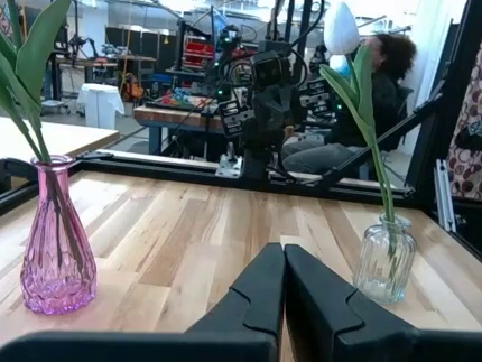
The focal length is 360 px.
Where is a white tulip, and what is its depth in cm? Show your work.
Location: (342, 38)
Opposite edges: (324, 28), (357, 28)
Size in the image = 357 - 324 = 33 px
Real size ~ 3.1 cm
Distance from the camera = focal length * real size / size in the image = 360 * 3.1 / 33 = 33.8 cm
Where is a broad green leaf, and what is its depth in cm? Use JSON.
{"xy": [33, 55], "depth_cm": 25.6}
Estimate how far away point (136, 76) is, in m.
4.96
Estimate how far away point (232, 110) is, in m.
0.60
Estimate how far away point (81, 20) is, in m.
4.77
